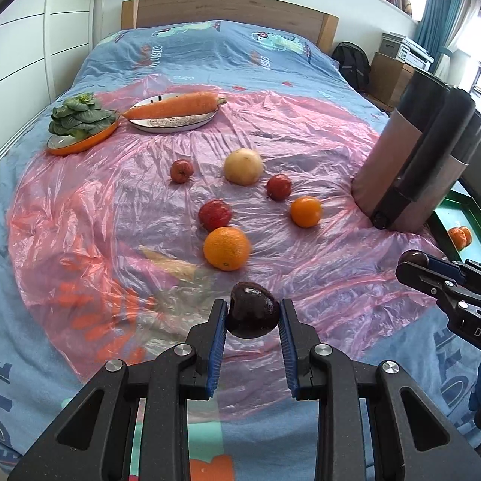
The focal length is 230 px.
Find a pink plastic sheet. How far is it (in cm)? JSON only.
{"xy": [115, 277], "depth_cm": 19.7}
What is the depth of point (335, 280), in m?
0.232
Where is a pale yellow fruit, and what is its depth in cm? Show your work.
Pixel: (244, 167)
Edges: (223, 167), (263, 167)
Size in pixels = 263 - 223 = 40 px
Physical size ≈ 5.3 cm
Depth = focal length · physical size / size in pixels = 230 · 5.3 / 40 = 30.5 cm
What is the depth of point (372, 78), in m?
1.371
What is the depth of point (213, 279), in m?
0.219
